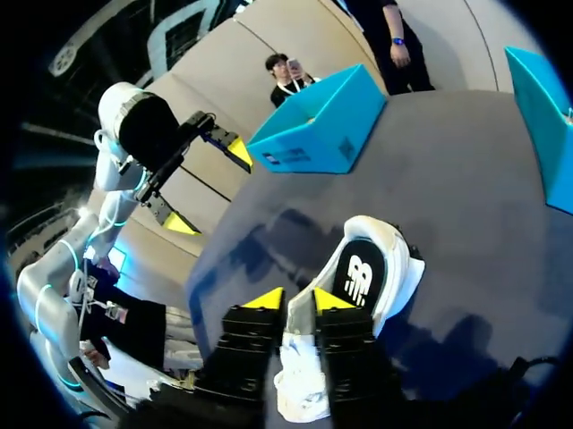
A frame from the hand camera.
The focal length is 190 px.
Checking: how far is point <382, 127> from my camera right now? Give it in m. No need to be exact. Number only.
0.39
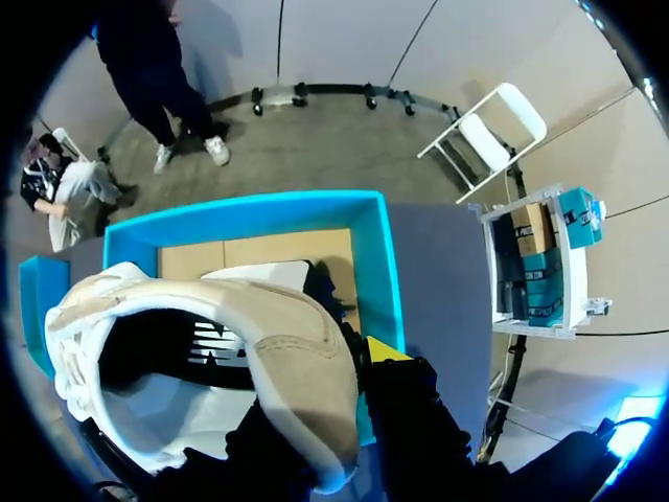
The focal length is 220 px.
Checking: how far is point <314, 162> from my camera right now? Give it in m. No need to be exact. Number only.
1.19
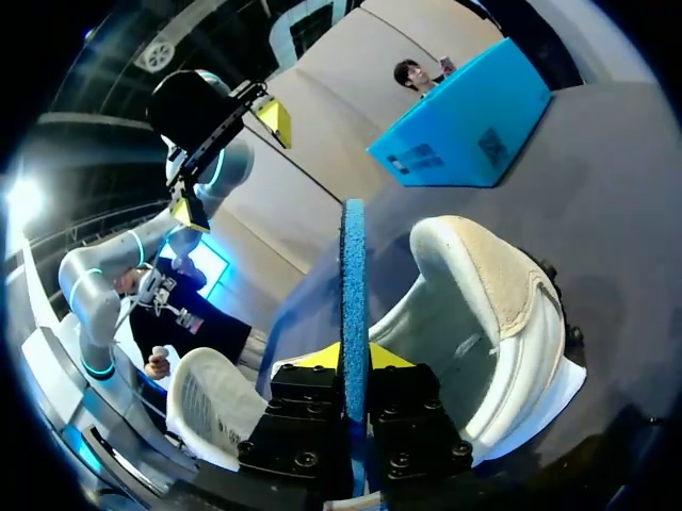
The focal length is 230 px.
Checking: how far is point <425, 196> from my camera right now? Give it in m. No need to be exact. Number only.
0.42
